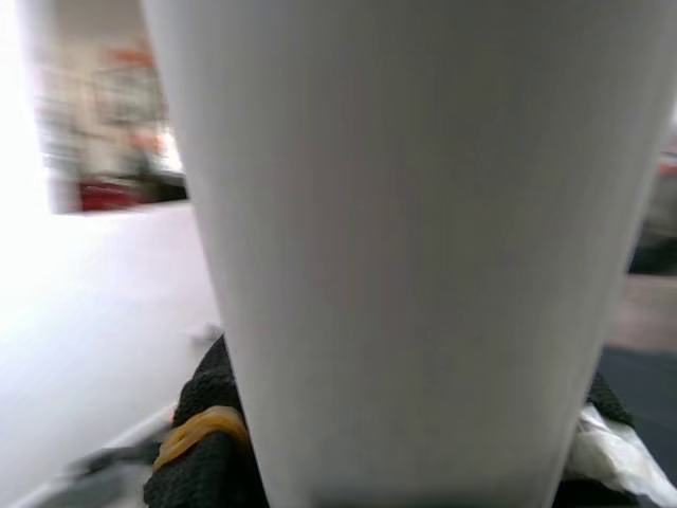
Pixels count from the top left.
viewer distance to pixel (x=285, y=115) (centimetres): 4.2
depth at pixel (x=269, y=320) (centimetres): 5.2
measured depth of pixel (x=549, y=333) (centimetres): 5.0
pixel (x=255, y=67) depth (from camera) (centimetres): 4.1
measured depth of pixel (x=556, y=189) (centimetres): 4.4
